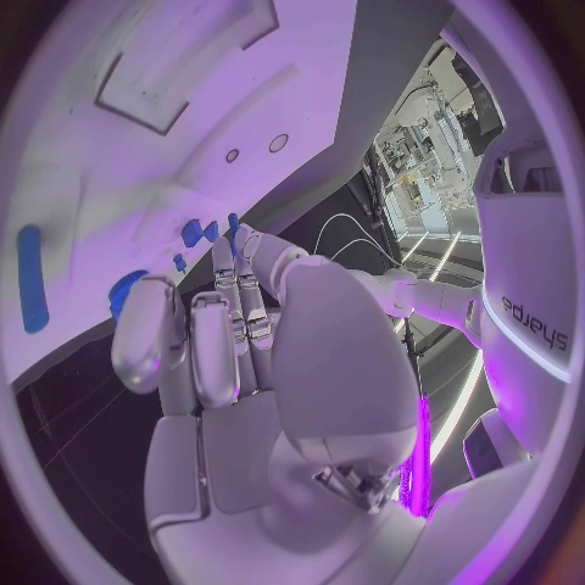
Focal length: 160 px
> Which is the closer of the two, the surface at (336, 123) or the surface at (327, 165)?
the surface at (336, 123)
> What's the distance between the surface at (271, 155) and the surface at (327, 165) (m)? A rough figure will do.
0.20 metres
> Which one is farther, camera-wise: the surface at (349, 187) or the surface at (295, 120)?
the surface at (349, 187)
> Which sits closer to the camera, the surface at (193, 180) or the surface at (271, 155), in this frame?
the surface at (193, 180)
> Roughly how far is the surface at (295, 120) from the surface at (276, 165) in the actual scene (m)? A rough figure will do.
0.06 metres
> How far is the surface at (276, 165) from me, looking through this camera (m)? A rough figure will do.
0.18 metres
